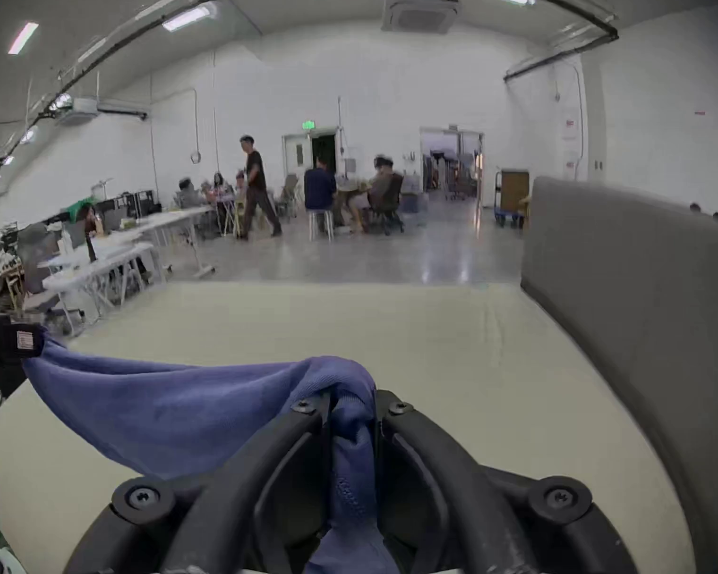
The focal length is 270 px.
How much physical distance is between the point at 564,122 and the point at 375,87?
5.195 metres

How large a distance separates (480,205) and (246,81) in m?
7.008

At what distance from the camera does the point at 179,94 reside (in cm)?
519.1

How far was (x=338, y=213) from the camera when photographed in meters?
4.012

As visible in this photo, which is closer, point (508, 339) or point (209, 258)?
point (508, 339)

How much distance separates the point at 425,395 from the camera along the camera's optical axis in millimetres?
598

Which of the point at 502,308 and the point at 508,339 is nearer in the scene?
the point at 508,339

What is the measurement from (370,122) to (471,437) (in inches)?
267.19

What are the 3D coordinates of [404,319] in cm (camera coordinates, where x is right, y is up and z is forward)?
(15.7, -11.4, 92.0)

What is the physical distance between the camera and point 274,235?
4408 mm

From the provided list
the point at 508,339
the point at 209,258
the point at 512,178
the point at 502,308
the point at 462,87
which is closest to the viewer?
the point at 508,339

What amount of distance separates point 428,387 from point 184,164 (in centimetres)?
840.1

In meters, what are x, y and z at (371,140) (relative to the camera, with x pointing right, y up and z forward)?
(0.338, 3.564, 5.904)

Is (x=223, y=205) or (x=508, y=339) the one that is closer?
(x=508, y=339)

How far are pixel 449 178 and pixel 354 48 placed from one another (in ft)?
13.649

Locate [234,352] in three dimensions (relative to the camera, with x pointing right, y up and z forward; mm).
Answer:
(-384, -205, 758)

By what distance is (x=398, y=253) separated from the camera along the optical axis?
3357mm

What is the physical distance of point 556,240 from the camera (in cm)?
81.2

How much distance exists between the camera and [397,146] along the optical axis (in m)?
5.933

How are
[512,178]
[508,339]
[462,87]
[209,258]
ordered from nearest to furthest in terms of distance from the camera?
[508,339] < [209,258] < [512,178] < [462,87]

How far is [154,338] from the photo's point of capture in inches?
31.70

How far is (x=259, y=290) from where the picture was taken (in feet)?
3.869

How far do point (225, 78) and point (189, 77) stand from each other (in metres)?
1.290
